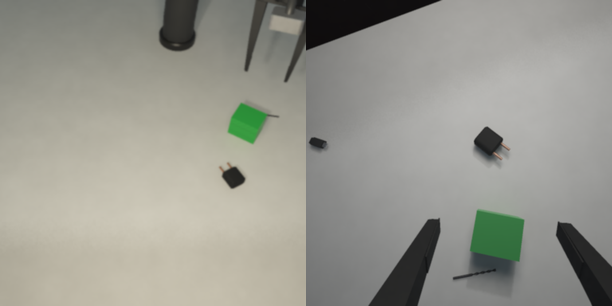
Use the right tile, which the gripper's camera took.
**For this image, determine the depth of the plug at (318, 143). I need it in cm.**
34cm.

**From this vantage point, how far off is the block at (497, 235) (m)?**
0.23m.

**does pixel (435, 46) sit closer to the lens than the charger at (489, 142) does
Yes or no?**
No.

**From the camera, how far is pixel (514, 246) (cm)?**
23cm.

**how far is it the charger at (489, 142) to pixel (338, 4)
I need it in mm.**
551mm.

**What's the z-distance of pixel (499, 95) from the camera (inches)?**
13in.

